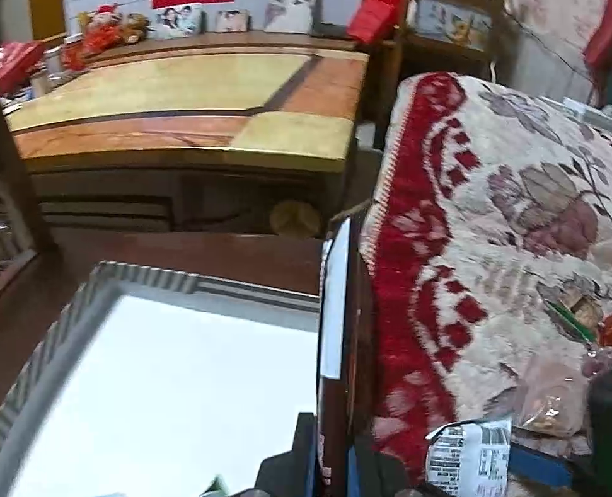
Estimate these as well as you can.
How far into the scene is the surface at (606, 386), counting from the camera? Answer in mm. Answer: 85 mm
i need the depth for the surface at (280, 281)
Answer in mm. Answer: 337 mm
Out of the surface at (133, 351) and the surface at (46, 240), which is closer in? Answer: the surface at (133, 351)
Range to the surface at (233, 229)? Answer in mm. Answer: 640 mm
